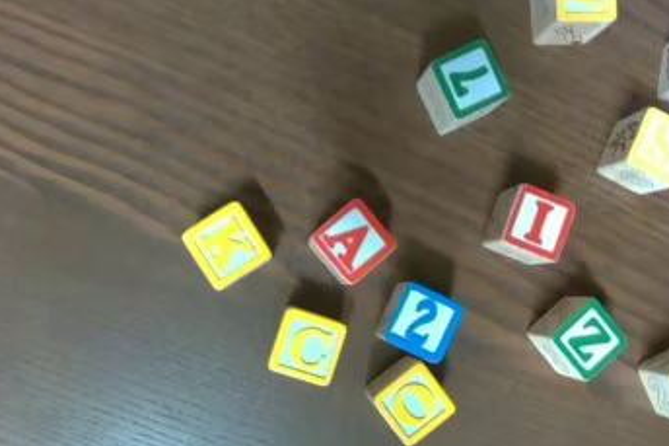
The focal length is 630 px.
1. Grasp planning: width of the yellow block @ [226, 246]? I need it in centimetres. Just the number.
2.9
